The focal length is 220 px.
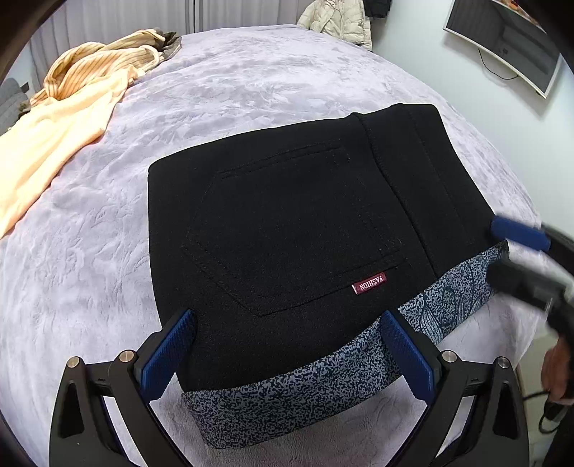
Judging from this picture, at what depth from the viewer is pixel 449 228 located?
0.131 metres

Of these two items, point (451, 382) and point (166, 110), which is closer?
point (451, 382)

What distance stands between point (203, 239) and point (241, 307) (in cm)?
4.3

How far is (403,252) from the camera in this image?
0.118 metres

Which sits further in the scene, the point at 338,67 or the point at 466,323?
the point at 338,67

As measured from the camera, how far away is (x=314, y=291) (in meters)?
0.105

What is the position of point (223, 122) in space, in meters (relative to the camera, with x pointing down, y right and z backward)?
(-0.158, -0.084, -0.248)

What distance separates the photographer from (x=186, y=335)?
0.294 feet

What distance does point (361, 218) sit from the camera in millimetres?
124

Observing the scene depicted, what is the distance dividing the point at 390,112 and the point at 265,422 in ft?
0.798

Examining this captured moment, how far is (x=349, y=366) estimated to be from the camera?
0.091m

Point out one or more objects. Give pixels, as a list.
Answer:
- lavender bedspread (90,269)
- blue speckled lining band (287,392)
- screen (509,43)

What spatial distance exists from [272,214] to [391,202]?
7.7cm

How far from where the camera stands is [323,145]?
14.6cm

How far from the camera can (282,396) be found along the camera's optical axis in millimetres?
82

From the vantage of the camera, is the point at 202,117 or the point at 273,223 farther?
the point at 202,117

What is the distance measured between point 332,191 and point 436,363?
108mm

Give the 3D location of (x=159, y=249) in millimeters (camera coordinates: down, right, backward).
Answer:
(3, -76, -115)
